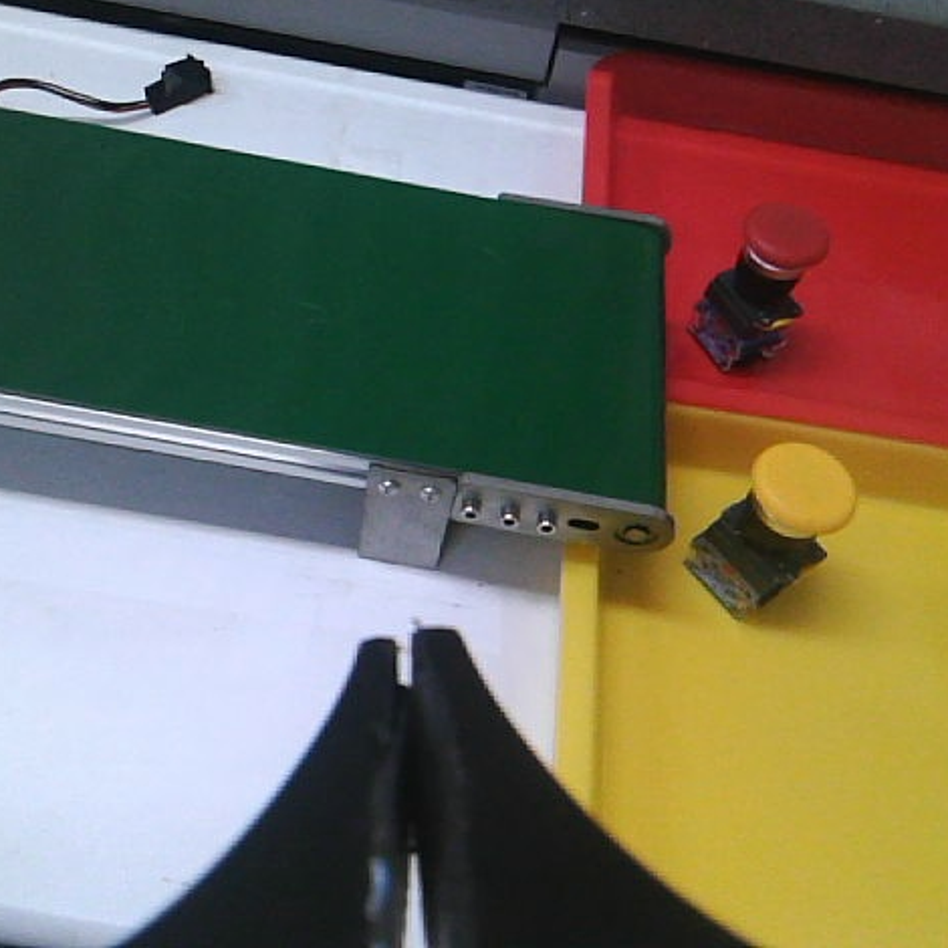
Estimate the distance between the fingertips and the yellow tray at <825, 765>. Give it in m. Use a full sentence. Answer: Distance from the claw tips to the yellow tray at <825, 765> is estimated at 0.321 m.
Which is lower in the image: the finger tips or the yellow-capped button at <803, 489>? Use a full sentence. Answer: In the image, the finger tips appear lower than the yellow-capped button at <803, 489>.
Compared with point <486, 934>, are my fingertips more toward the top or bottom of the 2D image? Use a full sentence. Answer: The fingertips are closer to the top edge than point <486, 934>.
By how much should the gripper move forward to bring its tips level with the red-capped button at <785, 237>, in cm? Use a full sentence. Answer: The red-capped button at <785, 237> lies ahead of the gripper tips, along the gripper axis, by 34.1 cm.
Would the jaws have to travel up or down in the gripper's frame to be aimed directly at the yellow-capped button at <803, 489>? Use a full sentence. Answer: For pointing at the yellow-capped button at <803, 489>, the required vertical shift in the gripper frame is down.
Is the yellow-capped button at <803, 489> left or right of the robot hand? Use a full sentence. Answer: The yellow-capped button at <803, 489> is positioned to the gripper's right.
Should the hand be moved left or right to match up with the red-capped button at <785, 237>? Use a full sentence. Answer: In the photo, the red-capped button at <785, 237> is found to the right of the gripper.
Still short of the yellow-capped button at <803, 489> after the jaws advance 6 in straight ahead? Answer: Yes
